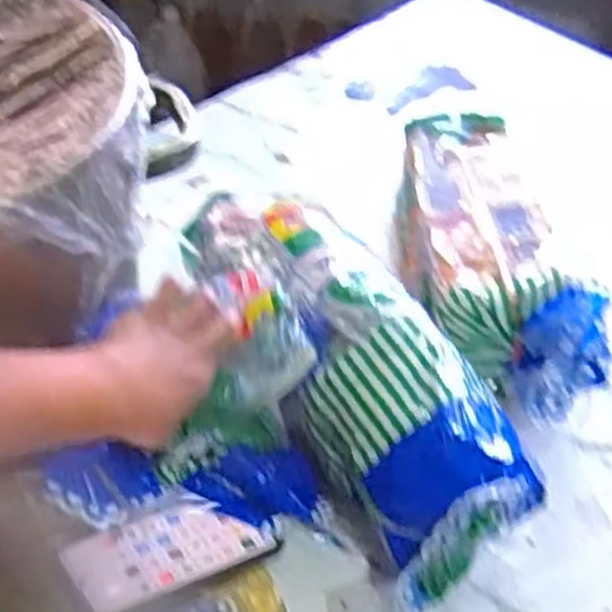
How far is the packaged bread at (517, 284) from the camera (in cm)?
78.1
